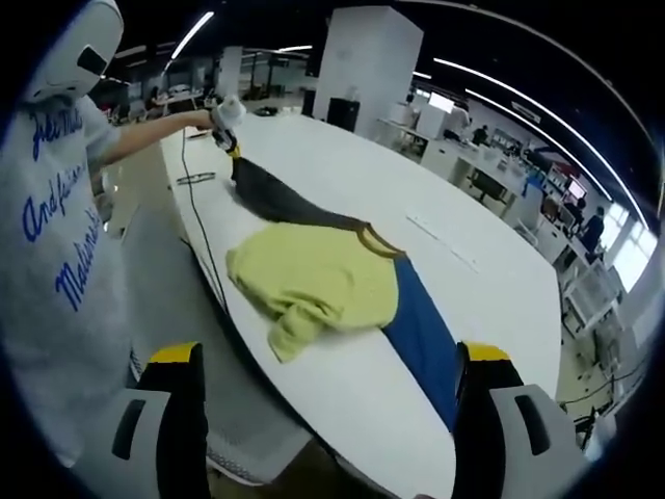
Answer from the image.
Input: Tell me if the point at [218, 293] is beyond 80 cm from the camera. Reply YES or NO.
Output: NO
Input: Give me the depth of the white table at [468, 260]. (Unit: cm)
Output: 55.9
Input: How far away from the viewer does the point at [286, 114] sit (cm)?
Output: 151.3
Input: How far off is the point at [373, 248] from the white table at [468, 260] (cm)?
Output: 31.2
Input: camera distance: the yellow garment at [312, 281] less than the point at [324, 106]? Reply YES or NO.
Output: YES
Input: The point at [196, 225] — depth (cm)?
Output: 46.6
